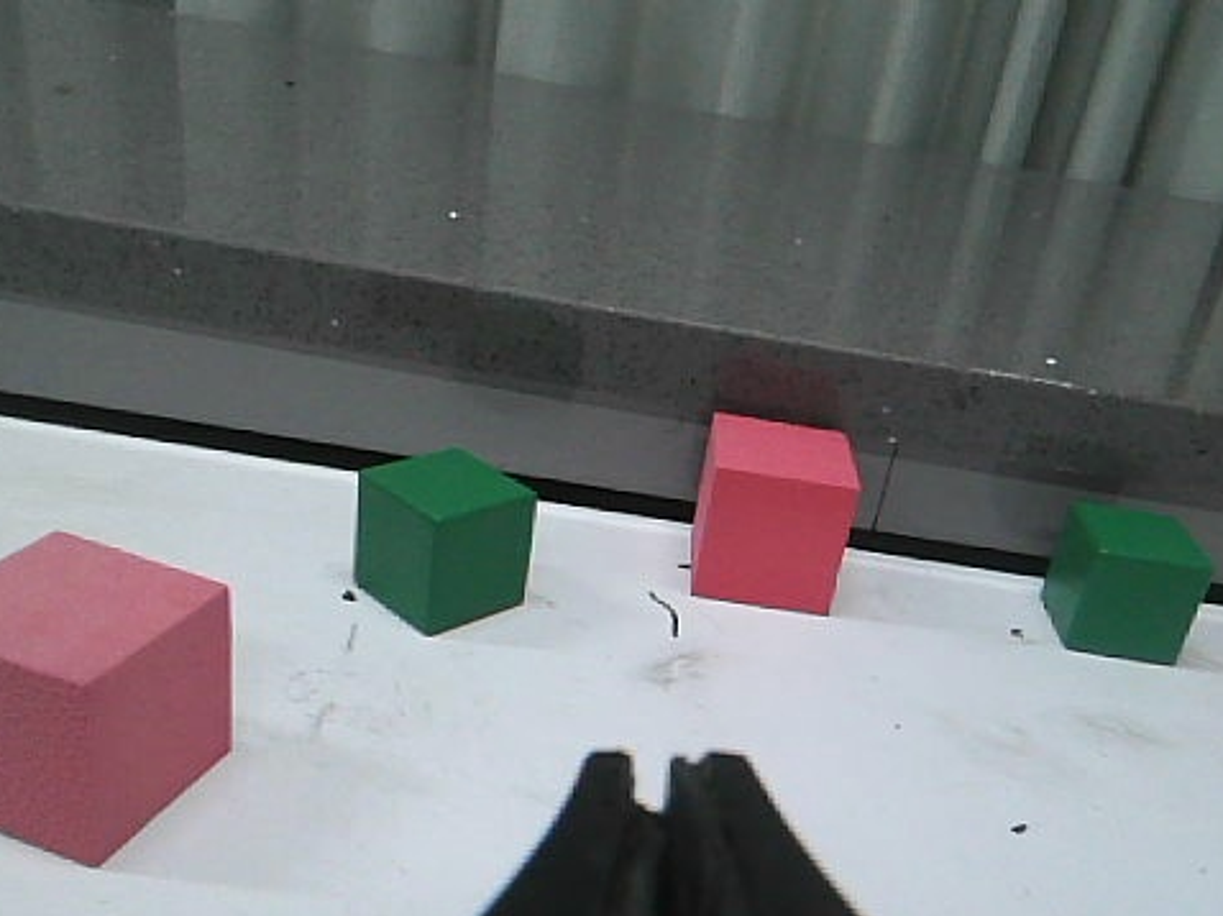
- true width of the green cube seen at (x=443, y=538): 6.4 cm
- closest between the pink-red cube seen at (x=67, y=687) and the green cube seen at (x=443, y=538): the pink-red cube
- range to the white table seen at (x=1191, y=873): 41.3 cm
